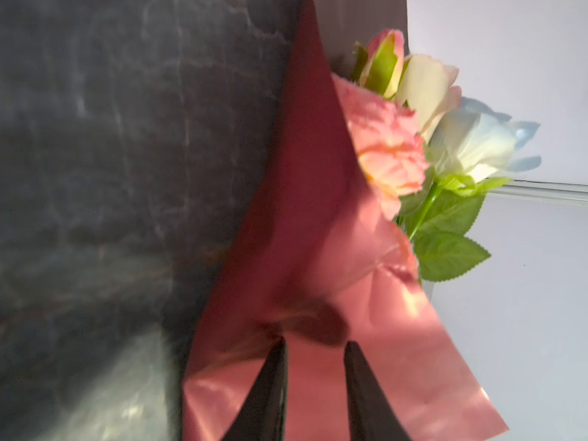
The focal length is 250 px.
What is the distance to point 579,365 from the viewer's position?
526 mm

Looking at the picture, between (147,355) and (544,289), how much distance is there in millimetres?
831

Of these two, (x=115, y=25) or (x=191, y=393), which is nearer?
(x=115, y=25)

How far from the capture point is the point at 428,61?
0.446 feet

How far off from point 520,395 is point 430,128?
798 millimetres

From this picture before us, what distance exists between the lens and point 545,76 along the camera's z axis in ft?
0.91

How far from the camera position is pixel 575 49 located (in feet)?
0.77

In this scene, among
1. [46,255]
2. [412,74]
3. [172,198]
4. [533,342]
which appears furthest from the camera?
[533,342]

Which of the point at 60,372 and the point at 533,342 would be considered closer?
the point at 60,372

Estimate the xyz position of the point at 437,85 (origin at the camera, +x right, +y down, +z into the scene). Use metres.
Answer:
(0.086, -0.075, 0.140)

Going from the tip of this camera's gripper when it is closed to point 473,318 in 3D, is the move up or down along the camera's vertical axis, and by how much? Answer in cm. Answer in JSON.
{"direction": "down", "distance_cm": 20.4}

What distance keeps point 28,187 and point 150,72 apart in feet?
0.13

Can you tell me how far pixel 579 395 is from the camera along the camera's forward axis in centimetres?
52.3

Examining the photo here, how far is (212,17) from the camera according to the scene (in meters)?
0.09

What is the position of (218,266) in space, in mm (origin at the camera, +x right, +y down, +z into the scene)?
(-30, 18, 105)

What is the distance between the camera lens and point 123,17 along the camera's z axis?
0.07 m

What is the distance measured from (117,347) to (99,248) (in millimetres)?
31

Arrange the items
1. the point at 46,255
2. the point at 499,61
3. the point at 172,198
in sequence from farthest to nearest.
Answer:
the point at 499,61 > the point at 172,198 > the point at 46,255

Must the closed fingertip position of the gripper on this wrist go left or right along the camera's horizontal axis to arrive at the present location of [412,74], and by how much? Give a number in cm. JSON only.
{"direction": "right", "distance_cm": 6.3}

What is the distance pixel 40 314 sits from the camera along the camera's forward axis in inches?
2.63

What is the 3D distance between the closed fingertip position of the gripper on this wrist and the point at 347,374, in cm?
1.7

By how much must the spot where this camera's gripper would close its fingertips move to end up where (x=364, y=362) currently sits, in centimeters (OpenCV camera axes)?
(1.7, -0.7, -1.5)

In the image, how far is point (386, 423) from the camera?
0.192 feet

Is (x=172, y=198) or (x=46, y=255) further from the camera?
(x=172, y=198)

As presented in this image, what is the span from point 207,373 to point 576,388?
2.834 feet

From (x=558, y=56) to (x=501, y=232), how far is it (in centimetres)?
50.7

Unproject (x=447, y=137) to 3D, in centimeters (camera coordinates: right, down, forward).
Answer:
(9.7, -4.9, 14.9)
